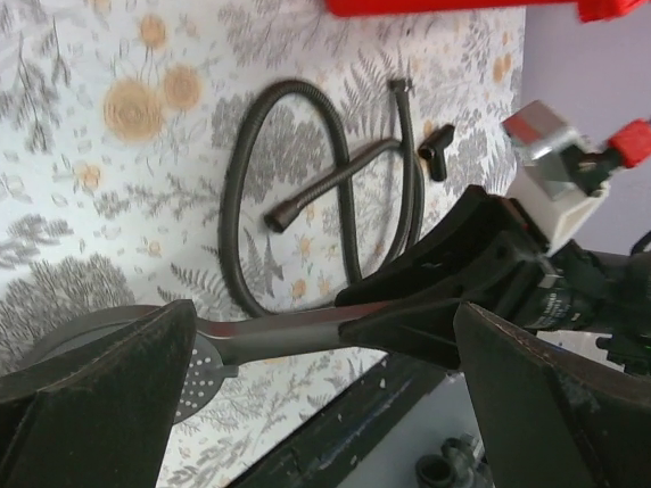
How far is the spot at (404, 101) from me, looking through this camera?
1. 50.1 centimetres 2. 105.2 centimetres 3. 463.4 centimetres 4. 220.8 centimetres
1. 50.1 centimetres
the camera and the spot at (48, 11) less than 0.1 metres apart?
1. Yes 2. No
2. No
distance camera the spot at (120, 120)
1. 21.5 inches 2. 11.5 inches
2. 11.5 inches
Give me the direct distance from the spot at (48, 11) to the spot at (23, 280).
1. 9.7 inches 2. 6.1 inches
2. 6.1 inches
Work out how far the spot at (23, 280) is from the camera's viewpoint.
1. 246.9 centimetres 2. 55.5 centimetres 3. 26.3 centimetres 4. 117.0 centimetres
3. 26.3 centimetres
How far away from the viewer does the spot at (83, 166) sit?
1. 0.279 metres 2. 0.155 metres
1. 0.279 metres
